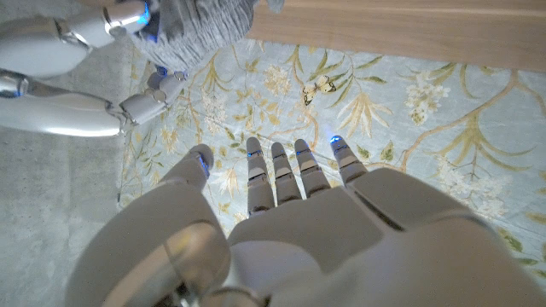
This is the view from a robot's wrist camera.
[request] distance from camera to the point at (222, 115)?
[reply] The point at (222, 115) sits about 0.626 metres away.
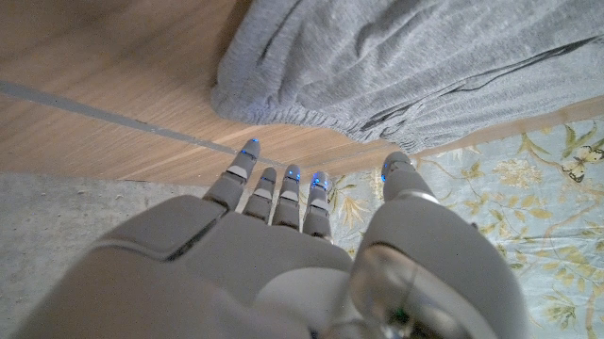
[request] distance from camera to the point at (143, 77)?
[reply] The point at (143, 77) sits about 0.149 metres away.
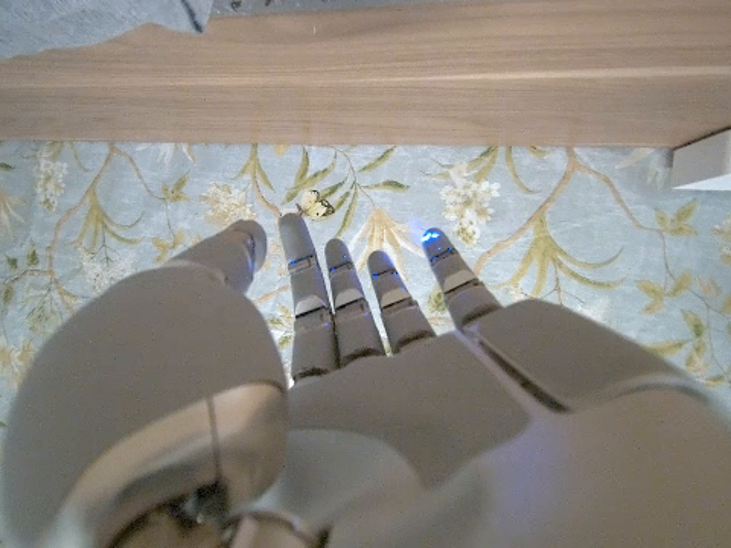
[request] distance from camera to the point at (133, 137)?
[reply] The point at (133, 137) sits about 0.484 metres away.
